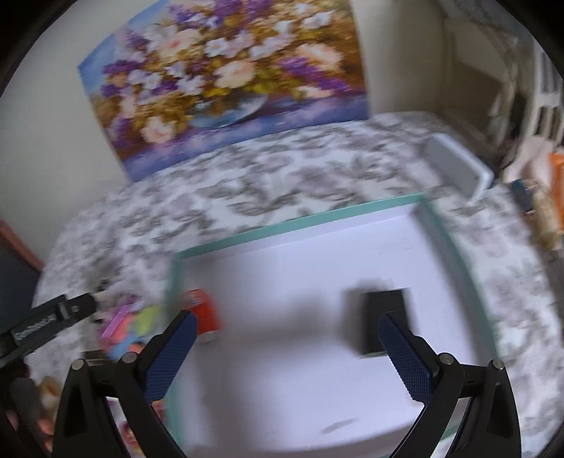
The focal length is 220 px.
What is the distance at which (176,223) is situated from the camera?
0.301 m

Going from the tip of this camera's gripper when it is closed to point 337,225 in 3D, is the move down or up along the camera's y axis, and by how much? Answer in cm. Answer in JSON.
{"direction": "up", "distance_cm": 6.0}

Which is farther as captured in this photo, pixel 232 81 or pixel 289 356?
pixel 232 81

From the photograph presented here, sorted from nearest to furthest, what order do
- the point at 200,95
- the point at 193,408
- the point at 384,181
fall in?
the point at 193,408, the point at 384,181, the point at 200,95

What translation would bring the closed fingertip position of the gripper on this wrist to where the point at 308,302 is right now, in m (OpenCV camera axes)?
(0.019, 0.013, 0.065)

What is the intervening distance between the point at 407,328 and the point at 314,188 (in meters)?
0.227

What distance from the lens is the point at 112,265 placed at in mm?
289

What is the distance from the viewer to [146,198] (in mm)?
372

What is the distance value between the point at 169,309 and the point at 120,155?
1.451ft

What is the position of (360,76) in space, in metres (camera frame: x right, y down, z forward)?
(0.140, -0.322, 0.295)

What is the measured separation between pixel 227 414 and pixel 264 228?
0.609 feet

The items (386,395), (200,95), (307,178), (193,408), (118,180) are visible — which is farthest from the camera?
(118,180)

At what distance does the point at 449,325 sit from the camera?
14.8cm

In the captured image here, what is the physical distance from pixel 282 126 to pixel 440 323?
0.409m

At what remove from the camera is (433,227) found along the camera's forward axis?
19.4 centimetres

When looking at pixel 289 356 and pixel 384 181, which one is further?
pixel 384 181

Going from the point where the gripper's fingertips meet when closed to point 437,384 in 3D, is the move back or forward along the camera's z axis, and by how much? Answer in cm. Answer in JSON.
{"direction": "back", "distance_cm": 7.9}

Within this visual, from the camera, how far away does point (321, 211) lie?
25.3 centimetres

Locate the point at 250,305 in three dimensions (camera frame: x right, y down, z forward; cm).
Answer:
(-3.4, 5.6, 20.4)

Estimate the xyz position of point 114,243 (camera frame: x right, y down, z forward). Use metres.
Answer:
(-0.332, -0.009, 0.323)

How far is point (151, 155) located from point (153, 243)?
0.253m

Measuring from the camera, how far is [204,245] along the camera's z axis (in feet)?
0.725

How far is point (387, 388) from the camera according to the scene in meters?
0.137

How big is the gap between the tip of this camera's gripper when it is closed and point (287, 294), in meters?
0.074

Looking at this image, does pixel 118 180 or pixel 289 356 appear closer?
pixel 289 356

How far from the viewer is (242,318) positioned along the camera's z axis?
19.8 cm

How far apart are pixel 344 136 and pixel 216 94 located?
252 millimetres
